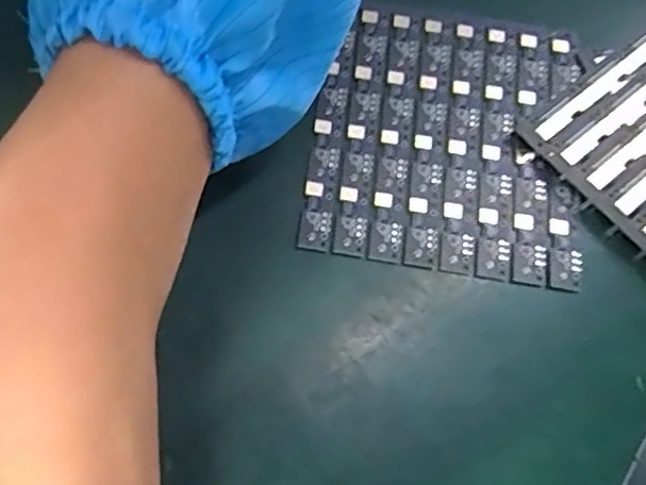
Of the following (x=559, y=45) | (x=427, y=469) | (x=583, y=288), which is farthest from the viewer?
(x=559, y=45)

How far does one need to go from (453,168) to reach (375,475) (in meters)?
0.11

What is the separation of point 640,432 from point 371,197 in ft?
0.37

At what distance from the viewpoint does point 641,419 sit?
21.8cm

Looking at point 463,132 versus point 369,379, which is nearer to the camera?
point 369,379

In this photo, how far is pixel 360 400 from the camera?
20.7cm

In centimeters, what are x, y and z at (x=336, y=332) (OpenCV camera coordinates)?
(0.4, 3.0, 21.3)

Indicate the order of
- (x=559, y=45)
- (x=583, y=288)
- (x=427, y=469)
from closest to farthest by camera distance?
1. (x=427, y=469)
2. (x=583, y=288)
3. (x=559, y=45)

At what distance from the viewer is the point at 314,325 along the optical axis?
212 millimetres

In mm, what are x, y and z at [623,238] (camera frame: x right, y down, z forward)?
(101, -1, 238)

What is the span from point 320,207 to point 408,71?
66mm

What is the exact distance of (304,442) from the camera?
19.9cm

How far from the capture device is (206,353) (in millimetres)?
200

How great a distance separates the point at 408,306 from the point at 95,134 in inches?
4.86

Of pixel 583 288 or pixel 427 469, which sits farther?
pixel 583 288

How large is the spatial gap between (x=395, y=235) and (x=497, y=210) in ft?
0.12

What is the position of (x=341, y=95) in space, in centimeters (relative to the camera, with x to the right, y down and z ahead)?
(0.6, -5.4, 24.3)

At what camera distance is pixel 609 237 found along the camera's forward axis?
0.24 m

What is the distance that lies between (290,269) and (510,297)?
2.95 inches

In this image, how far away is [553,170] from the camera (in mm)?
242

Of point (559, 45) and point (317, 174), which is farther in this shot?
point (559, 45)

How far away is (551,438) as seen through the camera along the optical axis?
0.21 meters

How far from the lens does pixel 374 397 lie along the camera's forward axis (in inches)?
8.20
